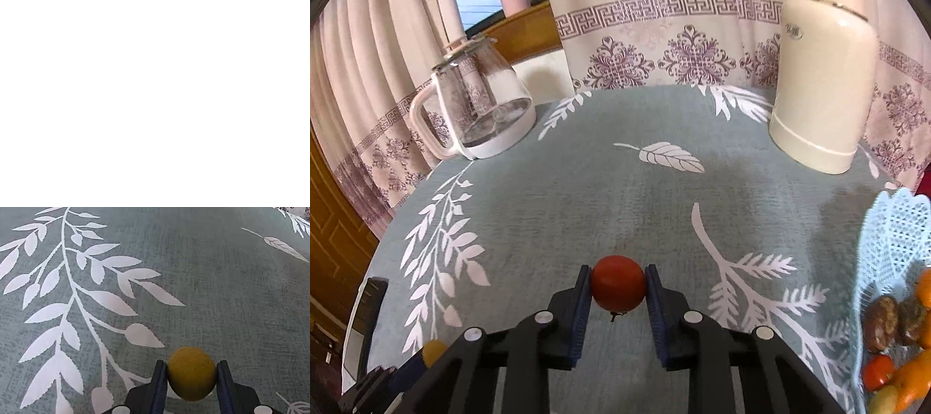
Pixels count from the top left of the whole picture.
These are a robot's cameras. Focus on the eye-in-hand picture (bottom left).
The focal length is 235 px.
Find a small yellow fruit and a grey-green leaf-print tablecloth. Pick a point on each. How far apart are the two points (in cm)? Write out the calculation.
Small yellow fruit: pixel (191, 378), depth: about 11.0 cm
Grey-green leaf-print tablecloth: pixel (211, 273), depth: about 23.7 cm
Gap in the image plane: about 7.4 cm
Depth gap = 23.7 - 11.0 = 12.7 cm
Straight-line distance = sqrt(gap in the image plane^2 + depth gap^2) = sqrt(7.4^2 + 12.7^2) = 14.7 cm
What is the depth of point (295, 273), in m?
0.276
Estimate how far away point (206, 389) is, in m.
0.113
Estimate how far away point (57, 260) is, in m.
0.196
